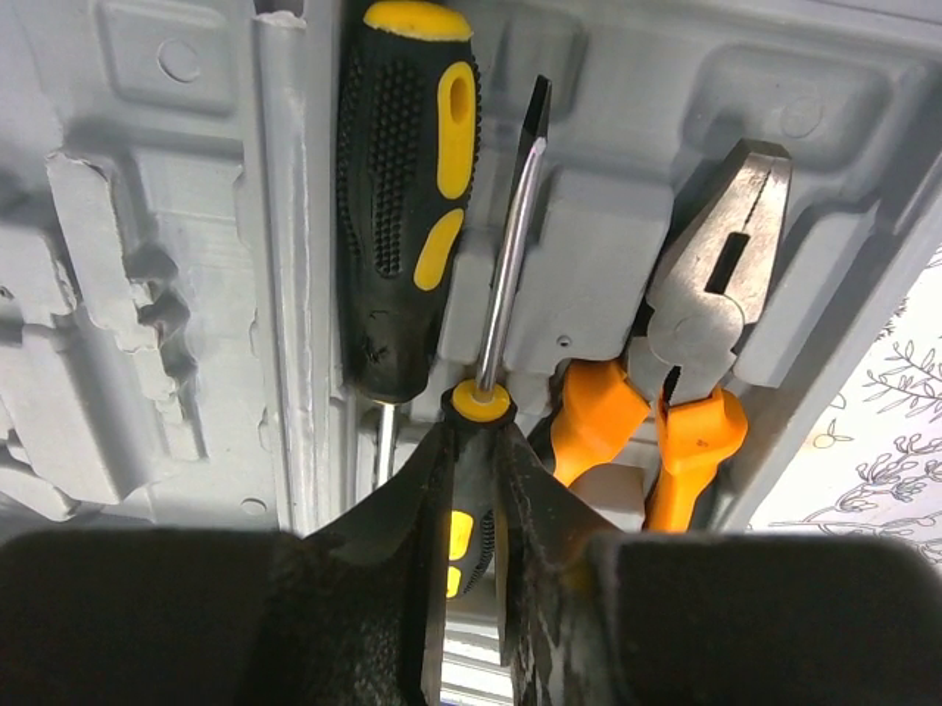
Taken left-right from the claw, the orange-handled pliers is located 4.6 centimetres to the right.
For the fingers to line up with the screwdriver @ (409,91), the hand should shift 0.9 centimetres to the left.
